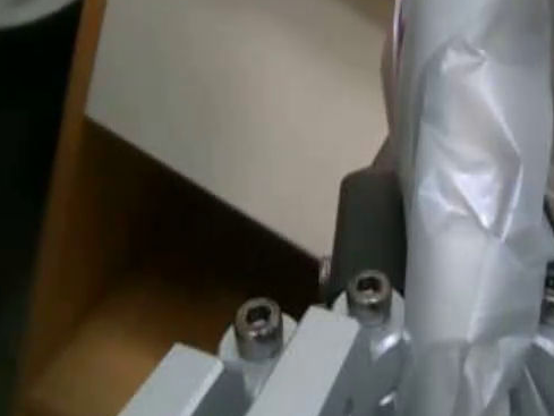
**Depth reading at the spot at pixel (301, 286) in inches?**
approximately 27.5 in

**What is the distance between the spot at pixel (301, 286) and the spot at pixel (171, 27), measured point to point in inches?**
approximately 15.7 in

**What depth would a depth sensor at the camera report for the spot at pixel (231, 14) in inches?**
approximately 13.1 in

**Depth-wise, the spot at pixel (400, 319) or the spot at pixel (143, 85): which comes first?**
the spot at pixel (400, 319)

**What's the spatial distance between the spot at pixel (400, 319) and the spot at pixel (435, 304) in inches?**
approximately 0.3 in

**What distance separates the spot at pixel (435, 304) from the camera in inches?**
approximately 3.8 in

**Distance of the spot at pixel (182, 84) from the lens in inches?**
approximately 14.1 in

**Tell me the distance between the camera and the spot at pixel (171, 27). Answer in inches.**
approximately 13.6 in

